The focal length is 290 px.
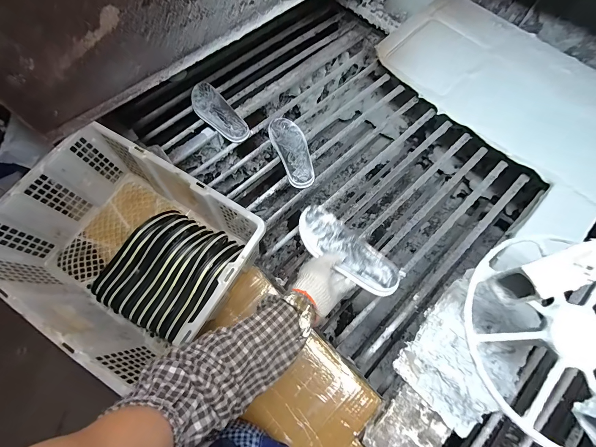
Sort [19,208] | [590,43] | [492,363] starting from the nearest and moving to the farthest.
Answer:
[492,363] → [19,208] → [590,43]

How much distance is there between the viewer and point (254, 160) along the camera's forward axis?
108.7cm

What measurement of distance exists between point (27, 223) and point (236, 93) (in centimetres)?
65.1

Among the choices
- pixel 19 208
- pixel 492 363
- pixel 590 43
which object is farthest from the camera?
pixel 590 43

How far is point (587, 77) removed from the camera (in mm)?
899

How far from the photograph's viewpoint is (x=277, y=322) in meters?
0.445

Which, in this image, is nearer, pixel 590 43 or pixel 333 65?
pixel 333 65

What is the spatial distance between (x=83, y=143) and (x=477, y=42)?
1.187 metres

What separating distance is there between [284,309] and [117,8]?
63.9 cm

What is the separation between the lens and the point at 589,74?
90.4 cm

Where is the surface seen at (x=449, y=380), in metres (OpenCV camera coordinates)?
(0.275, 0.285, 0.530)

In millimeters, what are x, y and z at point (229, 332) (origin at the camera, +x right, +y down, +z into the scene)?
(-100, 159, 427)

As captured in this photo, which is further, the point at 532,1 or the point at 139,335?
the point at 532,1

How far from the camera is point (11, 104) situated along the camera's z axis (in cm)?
54.5

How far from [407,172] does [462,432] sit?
3.307ft

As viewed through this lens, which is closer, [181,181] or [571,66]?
[181,181]

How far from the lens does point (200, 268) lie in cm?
58.4

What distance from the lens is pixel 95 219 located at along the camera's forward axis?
0.718 m

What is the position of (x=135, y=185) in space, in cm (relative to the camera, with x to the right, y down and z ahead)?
(-41.8, -9.8, 75.0)

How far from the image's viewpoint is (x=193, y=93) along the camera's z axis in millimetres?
895

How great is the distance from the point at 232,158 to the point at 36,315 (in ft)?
2.225

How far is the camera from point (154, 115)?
0.903 m

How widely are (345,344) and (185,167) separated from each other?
934 mm
